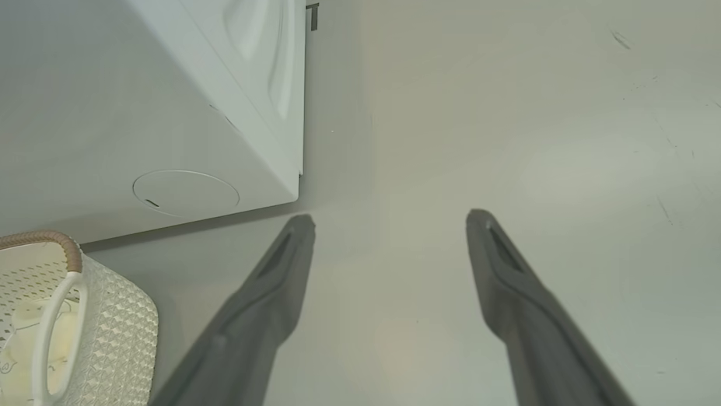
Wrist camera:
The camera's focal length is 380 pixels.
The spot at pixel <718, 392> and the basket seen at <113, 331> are 21 in apart.
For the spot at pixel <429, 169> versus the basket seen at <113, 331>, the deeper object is the spot at pixel <429, 169>.
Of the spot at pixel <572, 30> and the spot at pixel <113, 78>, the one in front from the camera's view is the spot at pixel <113, 78>.
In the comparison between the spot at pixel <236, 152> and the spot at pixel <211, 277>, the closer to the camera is the spot at pixel <236, 152>.
